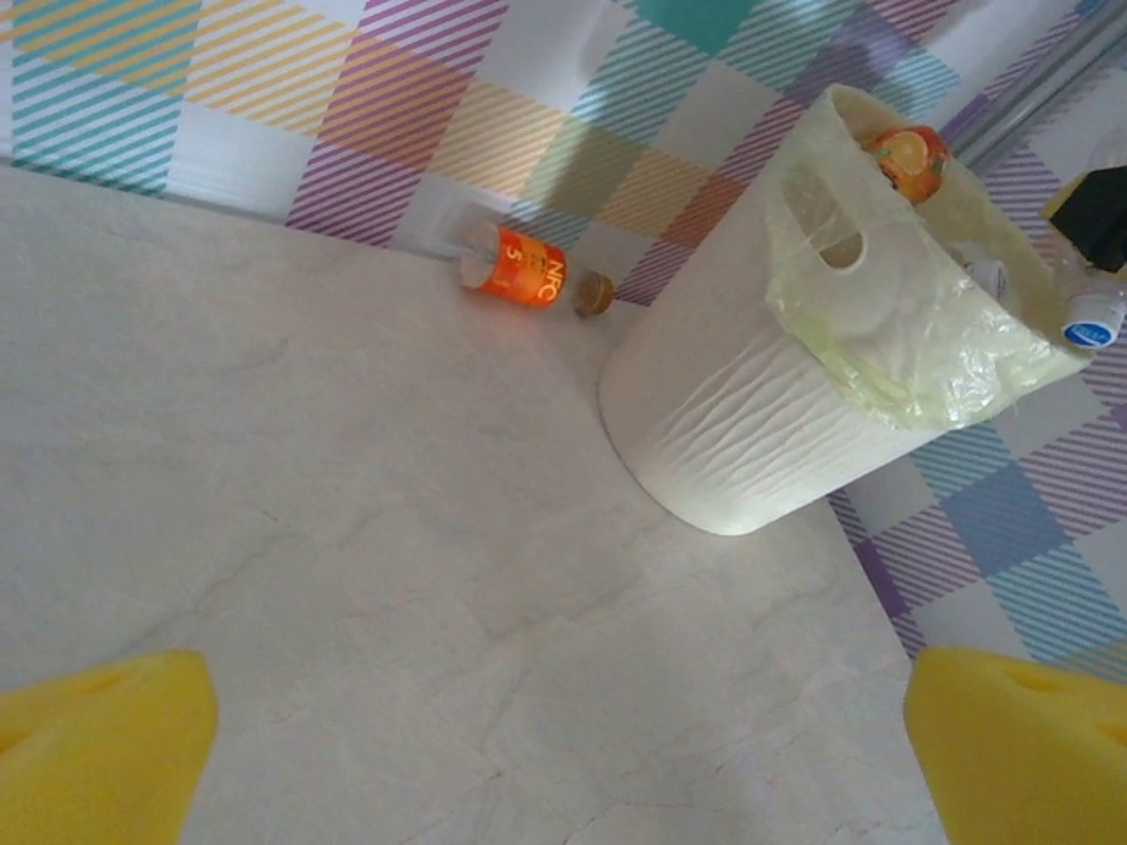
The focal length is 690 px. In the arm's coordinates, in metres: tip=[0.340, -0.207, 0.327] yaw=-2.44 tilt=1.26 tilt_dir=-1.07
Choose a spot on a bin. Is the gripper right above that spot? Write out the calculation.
Bin: pixel (758, 423)
Going straight down, the gripper lands: below the picture
Error right in the picture ~ 0.277 m
Error up in the picture ~ 0.309 m
Picture right, in the arm's axes = (cos(yaw), sin(yaw)) = (cos(-2.44), sin(-2.44)) = (-0.764, -0.645)
Picture up, in the arm's axes = (-sin(yaw), cos(yaw)) = (0.645, -0.764)
Move = error right * picture right + error up * picture up = 0.277 * (-0.764, -0.645) + 0.309 * (0.645, -0.764) = (-0.012, -0.415) m
New position = tip + move = (0.340, -0.207) + (-0.012, -0.415) = (0.328, -0.622) m
Distance to move = sqrt((-0.012)**2 + (-0.415)**2) = 0.415 m
Lined up (within 0.02 m)? 0.415 >= 0.02, so no
